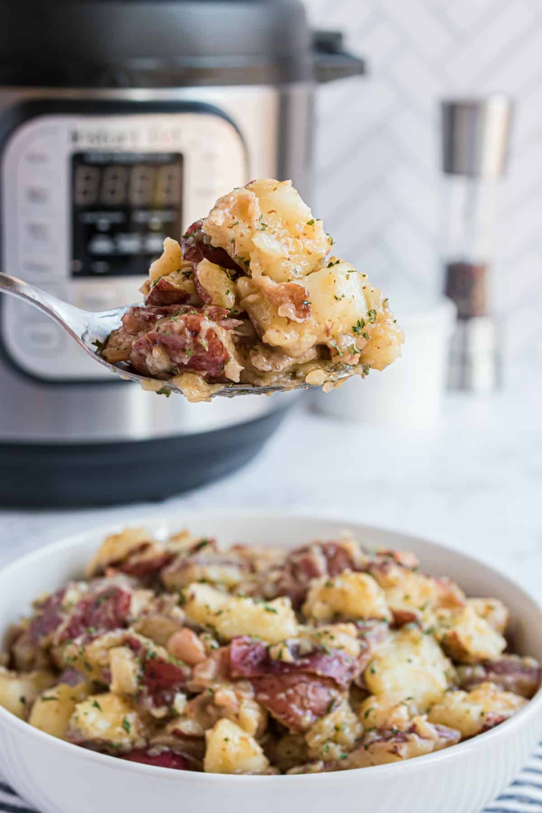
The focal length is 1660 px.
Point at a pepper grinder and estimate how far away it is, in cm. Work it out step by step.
Pixel: (473, 231)
Edge pixels: (470, 390), (473, 100)
Span in the image = √((473 − 470)² + (390 − 100)²) = 290 px
Actual span ≈ 20.5 cm
Depth = focal length × actual span / span in the image = 1660 × 20.5 / 290 = 117.3 cm
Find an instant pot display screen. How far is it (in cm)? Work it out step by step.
Pixel: (123, 210)
Edge pixels: (89, 275), (153, 153)
Span in the image = √((153 − 89)² + (275 − 153)²) = 138 px
Actual span ≈ 6.9 cm
Depth = focal length × actual span / span in the image = 1660 × 6.9 / 138 = 83.0 cm
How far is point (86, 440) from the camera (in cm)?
85.9
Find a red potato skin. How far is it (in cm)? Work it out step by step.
Pixel: (293, 681)
Edge pixels: (230, 665), (340, 693)
Span in the image = √((340 − 230)² + (693 − 665)²) = 114 px
Actual span ≈ 4.2 cm
Depth = focal length × actual span / span in the image = 1660 × 4.2 / 114 = 61.2 cm
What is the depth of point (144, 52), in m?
0.80
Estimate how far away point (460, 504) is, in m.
0.94
